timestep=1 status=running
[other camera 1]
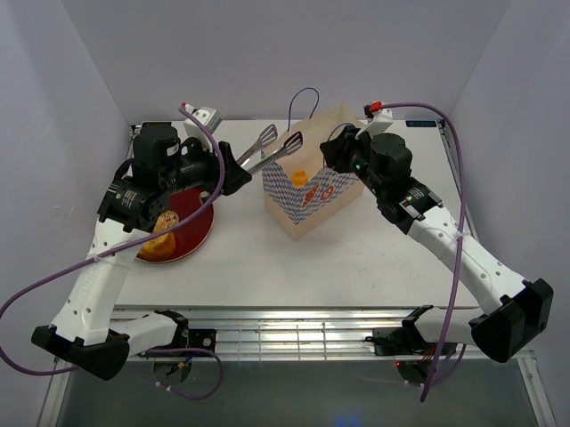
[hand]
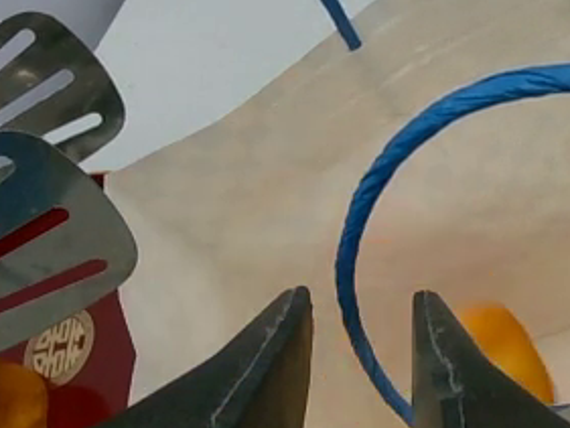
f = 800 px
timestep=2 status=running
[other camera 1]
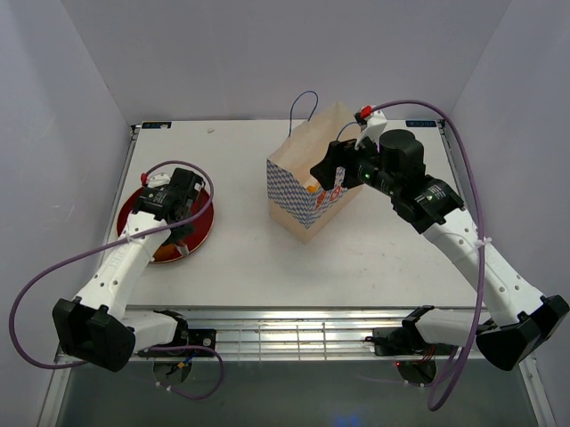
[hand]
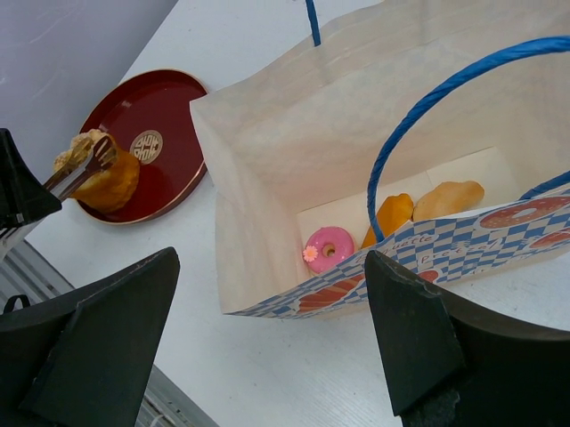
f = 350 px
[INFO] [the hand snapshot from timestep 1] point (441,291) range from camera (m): 0.369
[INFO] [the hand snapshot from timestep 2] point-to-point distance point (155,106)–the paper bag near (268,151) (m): 0.424
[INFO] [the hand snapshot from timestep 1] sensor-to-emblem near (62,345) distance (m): 0.669
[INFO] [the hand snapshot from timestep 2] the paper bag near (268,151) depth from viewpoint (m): 0.329
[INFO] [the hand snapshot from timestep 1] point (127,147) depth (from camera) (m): 0.760
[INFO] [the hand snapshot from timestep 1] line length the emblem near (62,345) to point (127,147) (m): 0.195
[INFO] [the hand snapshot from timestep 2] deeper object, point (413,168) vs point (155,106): point (155,106)
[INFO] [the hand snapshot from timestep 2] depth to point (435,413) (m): 0.082
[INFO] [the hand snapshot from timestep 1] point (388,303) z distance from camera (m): 0.366
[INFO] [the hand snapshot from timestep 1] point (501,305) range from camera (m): 0.387
